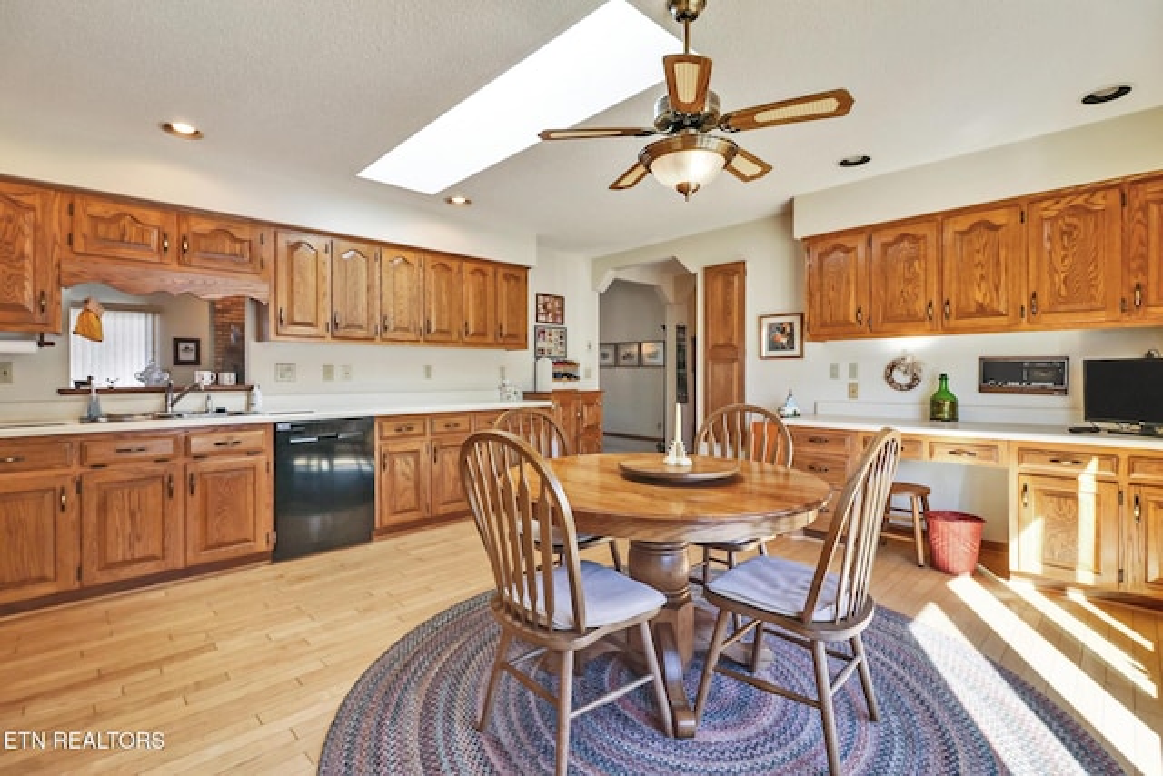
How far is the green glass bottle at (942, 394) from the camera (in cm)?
352.9
